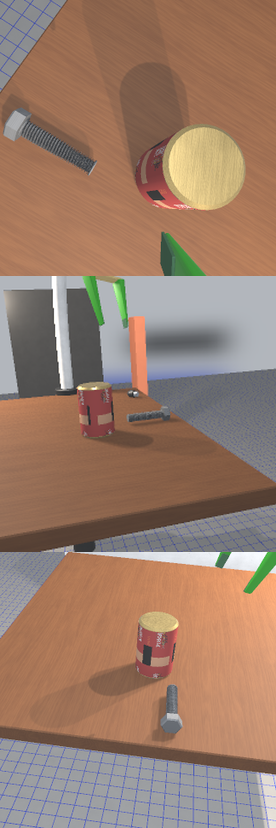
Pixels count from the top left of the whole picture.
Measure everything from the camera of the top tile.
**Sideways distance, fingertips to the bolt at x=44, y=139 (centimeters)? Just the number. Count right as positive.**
-4.8

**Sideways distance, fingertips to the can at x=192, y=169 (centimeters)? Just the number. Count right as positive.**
+8.8

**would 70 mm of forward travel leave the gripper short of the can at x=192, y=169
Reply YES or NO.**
YES

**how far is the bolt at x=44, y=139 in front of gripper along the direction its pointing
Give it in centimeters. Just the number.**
21.9

